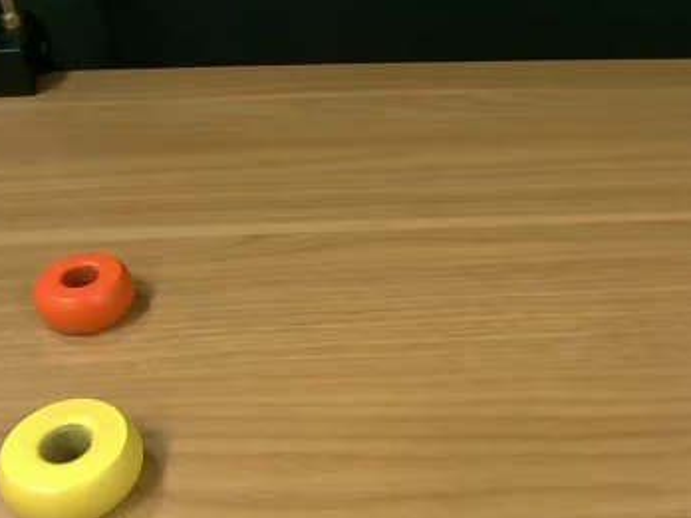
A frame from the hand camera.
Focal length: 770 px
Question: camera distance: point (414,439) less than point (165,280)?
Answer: Yes

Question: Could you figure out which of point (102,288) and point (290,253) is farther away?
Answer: Point (290,253)

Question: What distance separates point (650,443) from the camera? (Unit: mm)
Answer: ~288 millimetres

